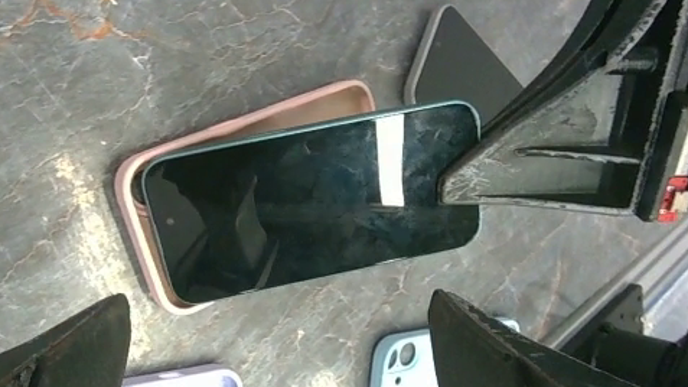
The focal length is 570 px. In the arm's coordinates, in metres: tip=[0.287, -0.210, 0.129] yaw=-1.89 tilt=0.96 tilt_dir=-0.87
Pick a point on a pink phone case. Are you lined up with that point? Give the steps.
Pink phone case: pixel (342, 98)
Where the gripper would land if lowered vertically: (116, 259)
Error right in the image ≈ 0.128 m
Error up in the image ≈ 0.078 m
Image right, in the arm's axes = (cos(yaw), sin(yaw)) = (cos(-1.89), sin(-1.89)) = (-0.314, -0.949)
Image up, in the arm's axes = (-sin(yaw), cos(yaw)) = (0.949, -0.314)
Move = error right × image right + error up × image up = 0.128 × (-0.314, -0.949) + 0.078 × (0.949, -0.314) = (0.034, -0.146) m
New position = tip + move = (0.287, -0.210) + (0.034, -0.146) = (0.321, -0.356) m
Distance to move = √(0.034² + (-0.146)²) = 0.150 m
Lined up (within 0.02 m)? 0.150 ≥ 0.02, so no
